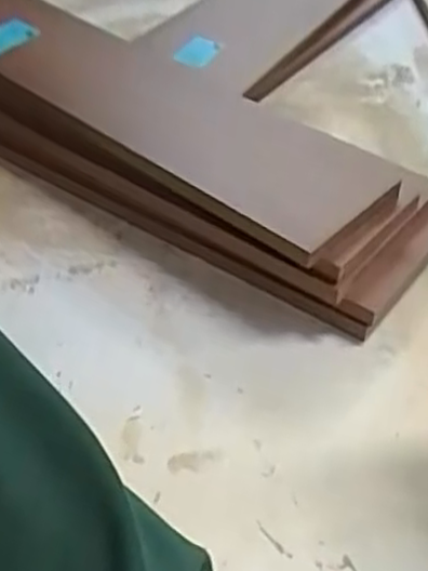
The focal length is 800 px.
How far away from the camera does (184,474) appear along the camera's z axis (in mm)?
573

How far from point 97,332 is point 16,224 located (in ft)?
0.640

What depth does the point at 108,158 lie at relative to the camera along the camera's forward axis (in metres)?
0.743

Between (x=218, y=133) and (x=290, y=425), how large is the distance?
0.316 metres

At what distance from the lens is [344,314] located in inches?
26.25

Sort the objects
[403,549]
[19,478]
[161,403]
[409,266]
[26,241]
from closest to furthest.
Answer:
[19,478], [403,549], [161,403], [409,266], [26,241]

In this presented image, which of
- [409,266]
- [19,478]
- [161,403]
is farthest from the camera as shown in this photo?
[409,266]

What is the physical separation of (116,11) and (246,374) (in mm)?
747

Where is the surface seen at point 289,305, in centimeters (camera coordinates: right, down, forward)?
(6.6, 1.8, 70.1)

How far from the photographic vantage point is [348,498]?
0.560 meters

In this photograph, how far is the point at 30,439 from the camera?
0.278m

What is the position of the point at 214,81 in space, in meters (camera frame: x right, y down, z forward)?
(0.001, -0.222, 0.893)

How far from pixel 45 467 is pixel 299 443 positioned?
0.347 meters

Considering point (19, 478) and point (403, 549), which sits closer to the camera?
point (19, 478)

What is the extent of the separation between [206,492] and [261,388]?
10.5 cm

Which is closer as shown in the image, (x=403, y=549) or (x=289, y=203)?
(x=403, y=549)

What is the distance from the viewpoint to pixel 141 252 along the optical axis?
76.5cm

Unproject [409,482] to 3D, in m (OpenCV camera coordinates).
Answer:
(0.141, 0.142, 0.566)

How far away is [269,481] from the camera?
1.873 ft

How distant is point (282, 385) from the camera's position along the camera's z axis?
2.077 ft

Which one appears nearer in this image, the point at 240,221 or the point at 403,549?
the point at 403,549

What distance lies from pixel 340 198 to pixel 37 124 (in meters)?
0.309

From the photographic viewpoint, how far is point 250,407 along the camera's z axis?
0.622m
